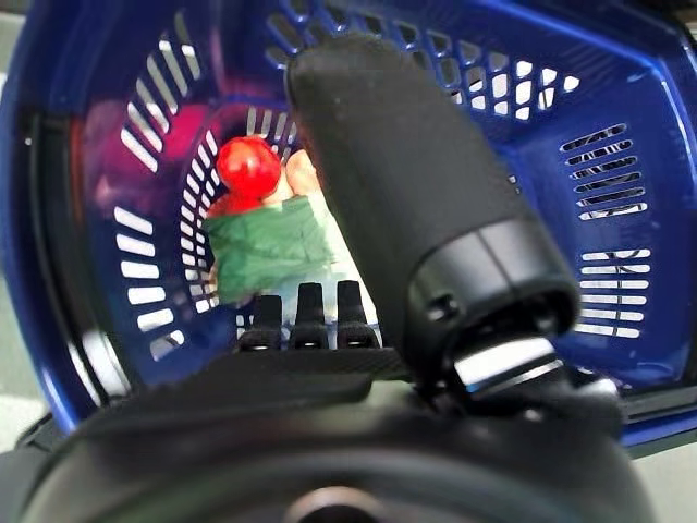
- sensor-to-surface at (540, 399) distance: 0.053 meters.
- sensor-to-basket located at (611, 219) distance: 0.308 meters.
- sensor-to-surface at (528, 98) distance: 0.311 meters.
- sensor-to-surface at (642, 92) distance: 0.272 meters.
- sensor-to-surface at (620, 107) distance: 0.288 meters.
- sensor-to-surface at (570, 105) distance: 0.313 meters.
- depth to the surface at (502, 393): 0.053 meters.
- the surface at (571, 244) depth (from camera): 0.339 meters.
